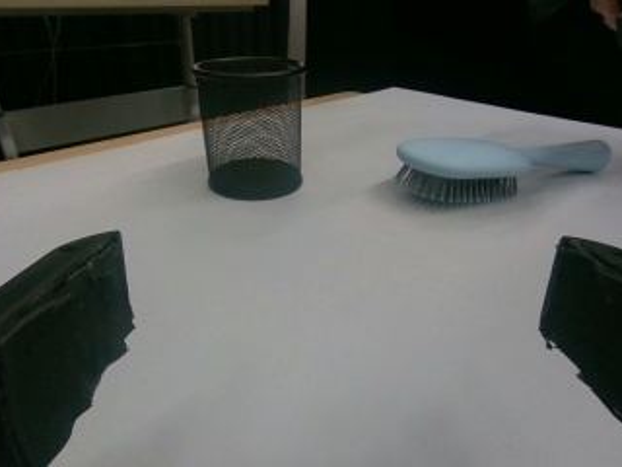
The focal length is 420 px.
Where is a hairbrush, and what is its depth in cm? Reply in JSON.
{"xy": [459, 170], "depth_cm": 31.1}
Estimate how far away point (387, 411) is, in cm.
17.4
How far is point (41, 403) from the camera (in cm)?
6.2
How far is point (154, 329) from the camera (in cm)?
21.5
